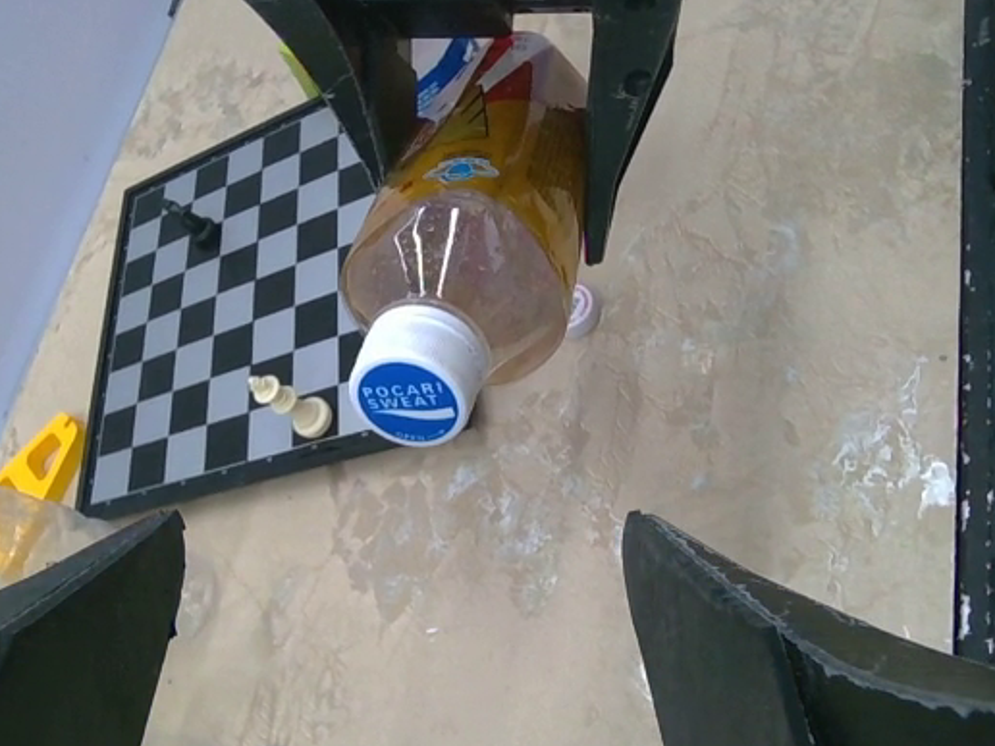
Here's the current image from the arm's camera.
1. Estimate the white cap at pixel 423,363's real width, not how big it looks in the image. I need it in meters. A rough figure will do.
0.03 meters
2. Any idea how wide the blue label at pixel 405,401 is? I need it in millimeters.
24 millimeters
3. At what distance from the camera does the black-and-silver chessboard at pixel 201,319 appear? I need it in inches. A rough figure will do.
22 inches
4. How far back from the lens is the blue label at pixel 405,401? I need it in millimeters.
177 millimeters
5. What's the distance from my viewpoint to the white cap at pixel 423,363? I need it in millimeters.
170 millimeters
